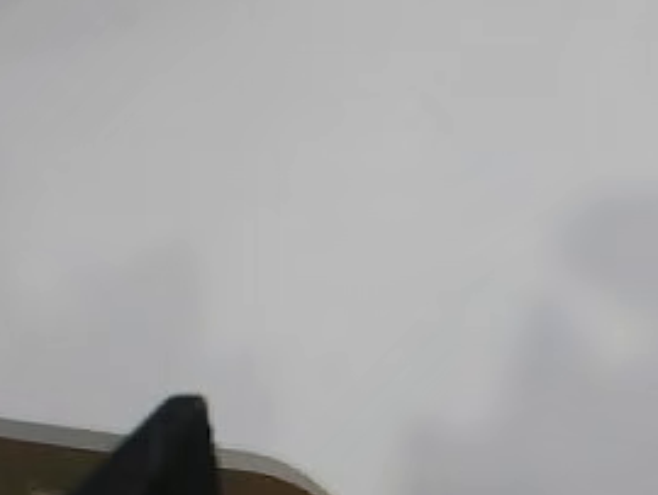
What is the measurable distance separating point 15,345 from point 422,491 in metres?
0.144

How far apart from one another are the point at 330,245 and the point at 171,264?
5.4 centimetres

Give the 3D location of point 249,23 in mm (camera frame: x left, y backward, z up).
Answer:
(31, -474, 88)

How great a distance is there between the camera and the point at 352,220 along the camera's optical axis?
416 mm

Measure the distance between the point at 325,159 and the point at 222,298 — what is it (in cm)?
6.5

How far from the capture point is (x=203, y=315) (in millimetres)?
404

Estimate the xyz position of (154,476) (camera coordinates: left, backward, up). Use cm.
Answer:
(1.4, -10.0, -1.9)

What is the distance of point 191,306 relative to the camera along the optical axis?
0.406m

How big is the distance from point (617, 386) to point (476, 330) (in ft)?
0.160

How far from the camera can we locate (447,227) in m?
0.408

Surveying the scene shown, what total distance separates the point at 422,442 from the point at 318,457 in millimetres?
32

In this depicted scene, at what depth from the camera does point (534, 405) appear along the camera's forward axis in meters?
0.367

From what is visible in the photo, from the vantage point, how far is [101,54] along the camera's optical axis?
1.558 ft

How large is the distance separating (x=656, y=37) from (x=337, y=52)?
12.2 cm

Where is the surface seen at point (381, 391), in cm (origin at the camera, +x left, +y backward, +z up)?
(-1.7, -37.8, -4.5)

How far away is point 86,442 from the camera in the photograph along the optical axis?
15.69 inches

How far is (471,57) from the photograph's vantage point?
1.474 ft

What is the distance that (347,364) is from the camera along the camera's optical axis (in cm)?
38.5
